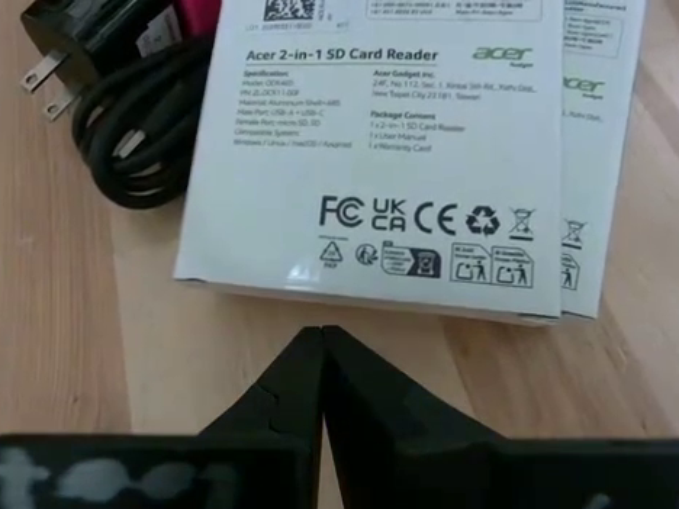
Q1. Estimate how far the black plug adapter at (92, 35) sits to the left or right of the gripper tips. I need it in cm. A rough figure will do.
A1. 7 cm to the left.

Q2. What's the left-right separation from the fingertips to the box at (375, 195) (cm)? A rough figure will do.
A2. 1 cm to the right.

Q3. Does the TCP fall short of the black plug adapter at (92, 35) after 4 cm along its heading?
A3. Yes.

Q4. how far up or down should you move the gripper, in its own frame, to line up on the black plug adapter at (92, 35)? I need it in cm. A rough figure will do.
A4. 7 cm up.

